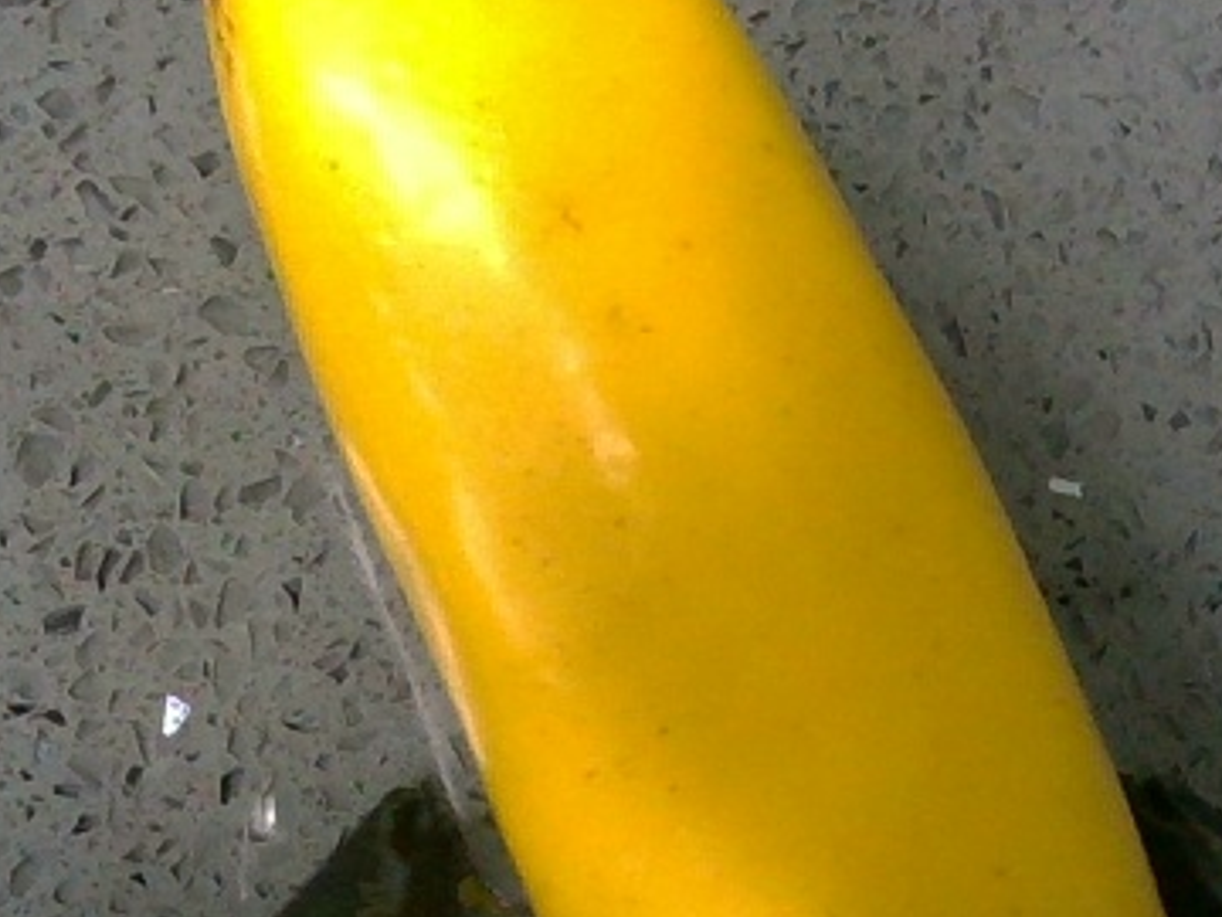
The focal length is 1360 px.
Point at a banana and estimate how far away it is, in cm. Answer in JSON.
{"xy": [694, 531], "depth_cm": 7.5}
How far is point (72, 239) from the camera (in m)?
0.112
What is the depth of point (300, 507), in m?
0.111
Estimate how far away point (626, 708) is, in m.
0.076
